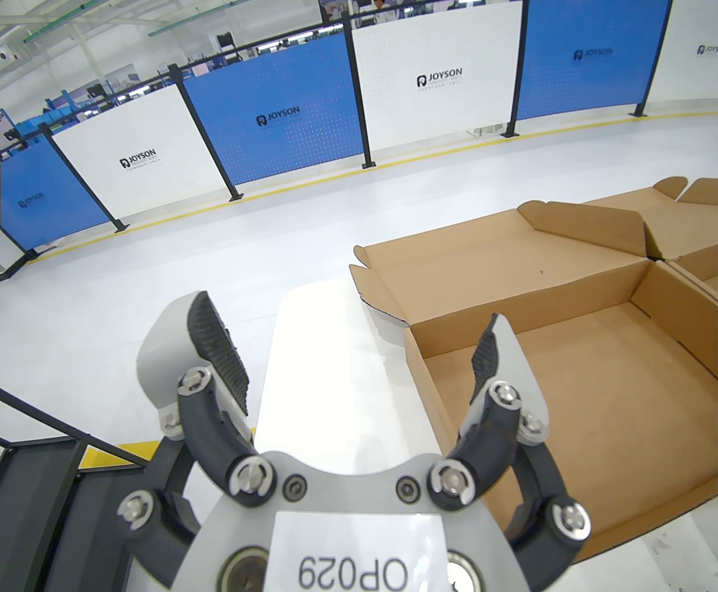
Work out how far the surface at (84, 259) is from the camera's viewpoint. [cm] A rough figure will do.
roughly 238 cm

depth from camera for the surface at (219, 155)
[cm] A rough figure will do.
roughly 259 cm

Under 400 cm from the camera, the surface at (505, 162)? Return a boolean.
true

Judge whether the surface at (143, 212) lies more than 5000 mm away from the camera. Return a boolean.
false

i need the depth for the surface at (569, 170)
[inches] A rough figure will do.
roughly 76 in

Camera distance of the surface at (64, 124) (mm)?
roughly 2234 mm

